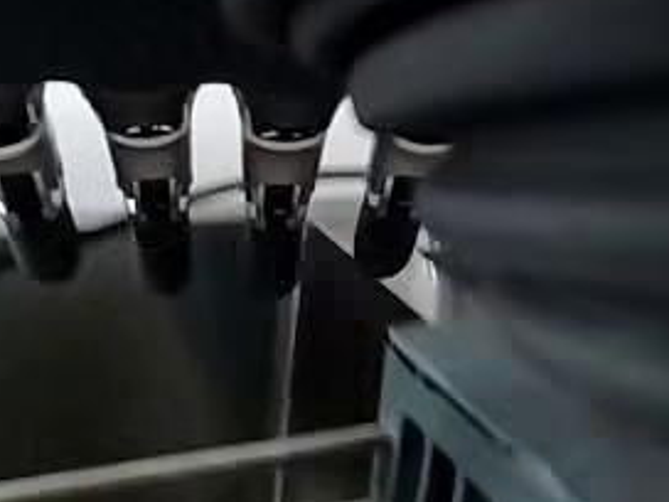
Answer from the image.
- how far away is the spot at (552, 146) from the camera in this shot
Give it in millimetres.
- Roughly 76 millimetres.
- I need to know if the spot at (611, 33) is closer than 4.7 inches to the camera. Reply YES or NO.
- YES
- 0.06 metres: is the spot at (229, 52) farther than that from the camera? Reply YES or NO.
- YES
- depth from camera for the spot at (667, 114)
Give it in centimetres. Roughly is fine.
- 7 centimetres from the camera.
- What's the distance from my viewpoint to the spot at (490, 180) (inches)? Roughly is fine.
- It's roughly 3 inches from the lens.
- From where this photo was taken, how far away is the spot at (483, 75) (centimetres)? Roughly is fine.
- Estimated at 7 centimetres.
